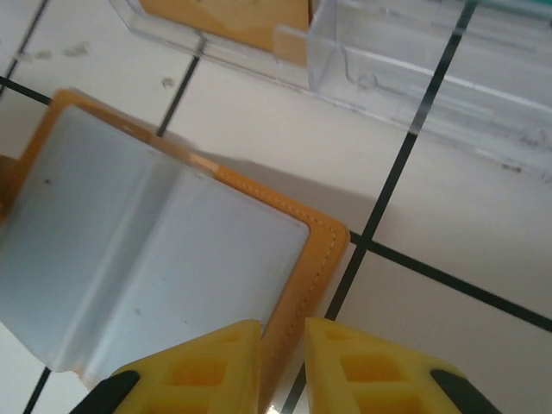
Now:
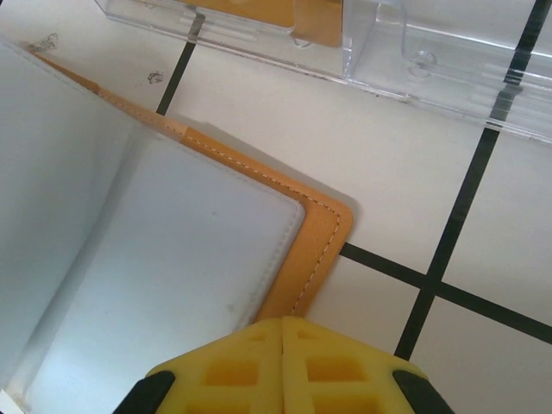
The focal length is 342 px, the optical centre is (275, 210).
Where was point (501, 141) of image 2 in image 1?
[418, 142]
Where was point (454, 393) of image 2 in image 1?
[375, 318]
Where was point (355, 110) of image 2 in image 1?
[318, 115]
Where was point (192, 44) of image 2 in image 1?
[197, 57]
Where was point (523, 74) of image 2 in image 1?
[435, 95]
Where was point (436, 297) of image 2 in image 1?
[368, 251]
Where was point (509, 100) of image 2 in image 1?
[425, 113]
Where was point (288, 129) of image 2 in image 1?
[268, 127]
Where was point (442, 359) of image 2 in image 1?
[368, 294]
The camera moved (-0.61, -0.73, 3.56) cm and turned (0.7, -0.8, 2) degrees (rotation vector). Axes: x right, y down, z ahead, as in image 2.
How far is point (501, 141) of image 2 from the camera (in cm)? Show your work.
Match in image 1: (418, 142)
Lens distortion: small
Corrected for the turn = (418, 142) rotated by (-0.7, 0.8, -2) degrees = (421, 141)
Shift in x = 421 - 501 = -80 px
Pixels from centre = 421 - 275 = 146 px
Depth = (focal length * move right - pixels from centre * move ahead) / shift = (342 * (-0.61) - 146 * 3.56) / (-80) = (-208.62 - 519.76) / (-80) = -728.38 / (-80) = 9.1 cm
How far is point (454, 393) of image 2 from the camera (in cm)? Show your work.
Match in image 1: (375, 318)
Lens distortion: small
Corrected for the turn = (375, 318) rotated by (-0.7, 0.8, -2) degrees = (384, 319)
Shift in y = 319 - 393 = -74 px
Pixels from centre = 319 - 210 = 109 px
Depth = (focal length * move down - pixels from centre * move ahead) / shift = (342 * (-0.73) - 109 * 3.56) / (-74) = (-249.66 - 388.04) / (-74) = -637.7 / (-74) = 8.6 cm
